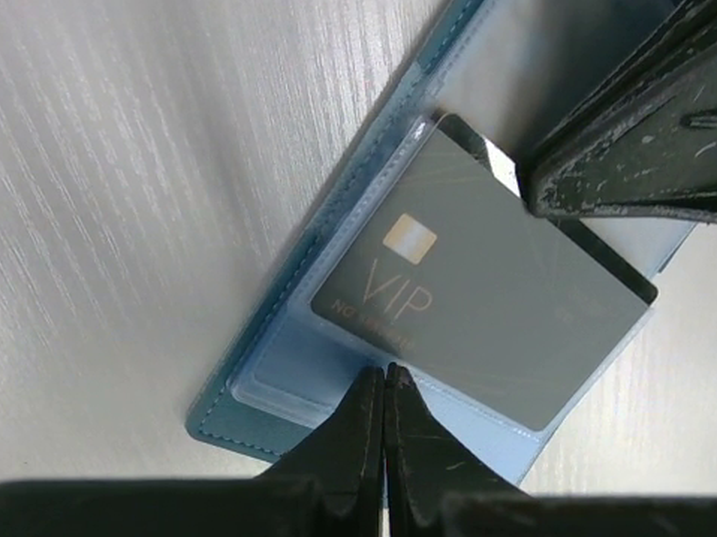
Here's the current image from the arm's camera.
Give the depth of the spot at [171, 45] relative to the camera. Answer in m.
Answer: ~0.11 m
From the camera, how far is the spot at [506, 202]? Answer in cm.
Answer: ~14 cm
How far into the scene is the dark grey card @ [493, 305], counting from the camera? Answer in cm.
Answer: ~15 cm
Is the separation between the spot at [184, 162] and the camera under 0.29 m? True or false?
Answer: True
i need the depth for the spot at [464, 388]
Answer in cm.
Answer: ~15 cm
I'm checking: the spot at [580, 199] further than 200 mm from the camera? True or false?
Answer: False
